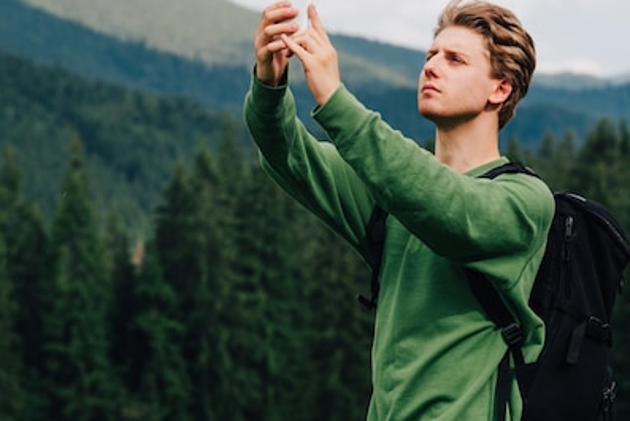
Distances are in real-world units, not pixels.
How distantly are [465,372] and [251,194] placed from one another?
223ft

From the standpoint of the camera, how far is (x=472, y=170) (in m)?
3.99

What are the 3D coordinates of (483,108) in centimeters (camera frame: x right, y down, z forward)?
(48, -29, 403)

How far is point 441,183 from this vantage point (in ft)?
11.7

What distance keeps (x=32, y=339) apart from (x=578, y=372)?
66266mm

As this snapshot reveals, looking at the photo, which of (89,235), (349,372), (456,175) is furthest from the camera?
(89,235)

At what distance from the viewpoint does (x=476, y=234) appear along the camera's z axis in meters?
3.63

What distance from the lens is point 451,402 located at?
149 inches

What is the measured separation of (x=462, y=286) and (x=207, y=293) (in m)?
66.1

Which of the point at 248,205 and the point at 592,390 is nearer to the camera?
the point at 592,390

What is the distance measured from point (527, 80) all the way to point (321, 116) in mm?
846

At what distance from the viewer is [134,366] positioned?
230ft

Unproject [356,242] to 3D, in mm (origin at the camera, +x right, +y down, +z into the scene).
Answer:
(125, 96, 4236)

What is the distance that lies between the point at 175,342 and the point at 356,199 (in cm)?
6622

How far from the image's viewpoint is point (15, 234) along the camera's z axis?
71603 millimetres

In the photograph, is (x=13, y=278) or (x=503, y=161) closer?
(x=503, y=161)

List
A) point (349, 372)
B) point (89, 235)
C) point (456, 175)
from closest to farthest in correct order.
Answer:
point (456, 175) < point (349, 372) < point (89, 235)

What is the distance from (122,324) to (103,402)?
568cm

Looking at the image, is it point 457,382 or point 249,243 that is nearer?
point 457,382

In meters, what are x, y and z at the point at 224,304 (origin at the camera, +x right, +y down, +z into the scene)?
(-4.48, 4.63, 69.26)

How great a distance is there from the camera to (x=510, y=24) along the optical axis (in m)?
4.05

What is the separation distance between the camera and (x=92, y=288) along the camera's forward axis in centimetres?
6702

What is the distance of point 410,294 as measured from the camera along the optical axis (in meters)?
3.88
